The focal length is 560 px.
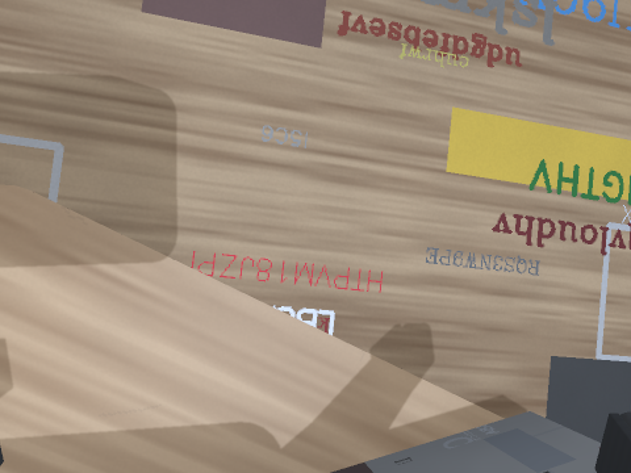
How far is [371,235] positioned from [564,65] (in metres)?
0.082

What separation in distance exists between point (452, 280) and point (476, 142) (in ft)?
0.135

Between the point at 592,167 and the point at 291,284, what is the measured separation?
0.101 meters

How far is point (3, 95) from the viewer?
0.135 m

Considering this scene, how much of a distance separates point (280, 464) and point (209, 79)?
0.338 feet

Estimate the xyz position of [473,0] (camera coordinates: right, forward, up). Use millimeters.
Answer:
(47, 166, 70)

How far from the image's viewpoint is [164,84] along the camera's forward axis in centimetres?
14.4

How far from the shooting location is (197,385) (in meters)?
0.144

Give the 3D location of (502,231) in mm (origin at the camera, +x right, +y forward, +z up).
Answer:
(56, 166, 1)

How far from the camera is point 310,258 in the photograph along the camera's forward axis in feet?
0.499

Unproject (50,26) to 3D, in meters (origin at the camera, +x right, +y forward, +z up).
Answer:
(-0.065, 0.138, 0.051)

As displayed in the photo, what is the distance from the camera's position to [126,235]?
0.463 feet

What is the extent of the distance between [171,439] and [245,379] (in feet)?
0.077

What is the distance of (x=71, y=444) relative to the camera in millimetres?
136

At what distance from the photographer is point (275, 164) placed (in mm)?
151

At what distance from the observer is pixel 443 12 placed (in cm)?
16.4

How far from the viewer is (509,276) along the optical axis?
0.546 ft
